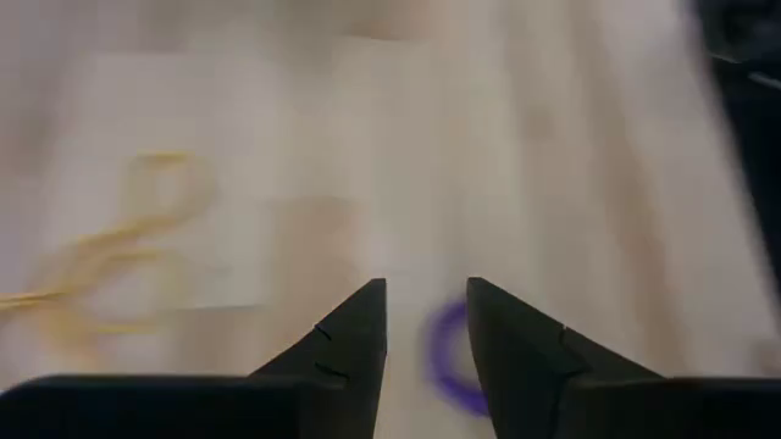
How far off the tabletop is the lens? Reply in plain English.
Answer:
The lens's height over the tabletop is 190 millimeters.
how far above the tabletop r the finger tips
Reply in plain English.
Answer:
To bring its tips level with the tabletop, the hand must descend 81 millimeters.
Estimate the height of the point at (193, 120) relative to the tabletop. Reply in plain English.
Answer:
The point at (193, 120) is 0 millimeters above the tabletop.
